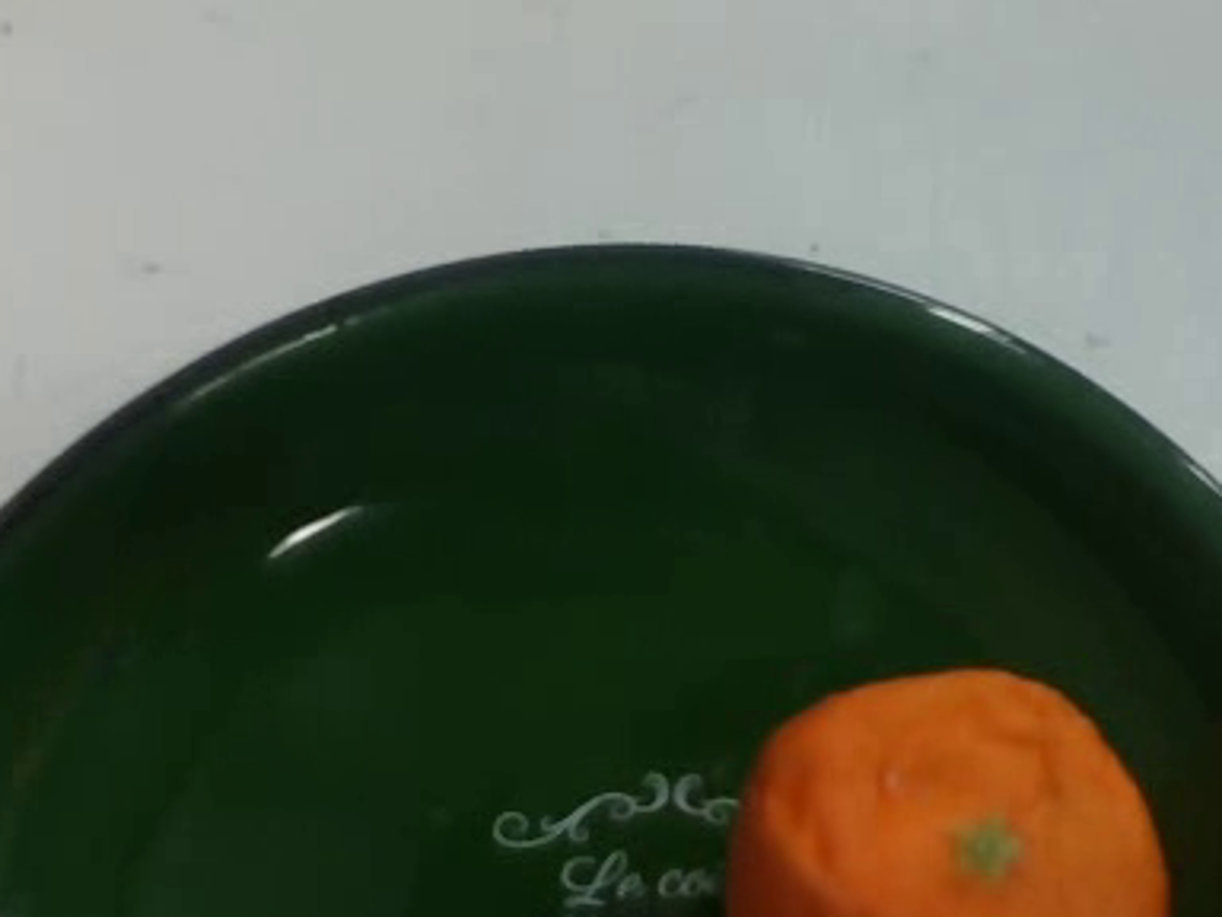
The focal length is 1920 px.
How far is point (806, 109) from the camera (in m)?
0.35
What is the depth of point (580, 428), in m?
0.31
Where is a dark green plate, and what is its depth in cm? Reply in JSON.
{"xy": [176, 803], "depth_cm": 28.9}
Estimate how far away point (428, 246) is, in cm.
34.2
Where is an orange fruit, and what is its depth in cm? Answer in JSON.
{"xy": [953, 912], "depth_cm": 23.9}
